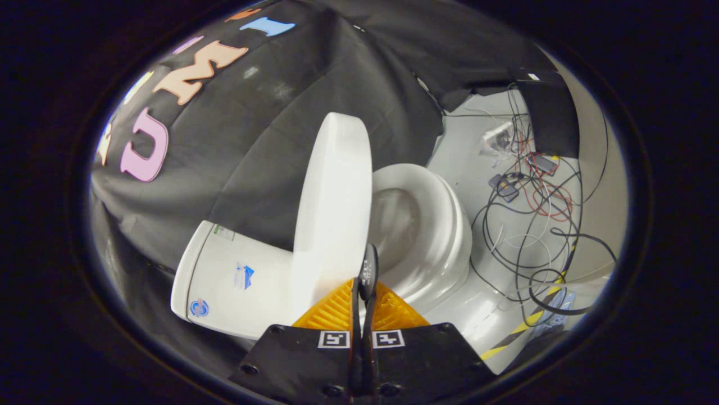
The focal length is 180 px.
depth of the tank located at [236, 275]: 0.34m
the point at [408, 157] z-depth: 0.85m
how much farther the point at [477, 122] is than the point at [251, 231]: 0.14m
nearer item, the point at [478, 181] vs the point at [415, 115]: The point at [478, 181]
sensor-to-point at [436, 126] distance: 0.88m
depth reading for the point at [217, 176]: 0.50m
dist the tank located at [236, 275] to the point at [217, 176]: 0.42m
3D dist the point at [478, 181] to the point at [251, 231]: 0.93m
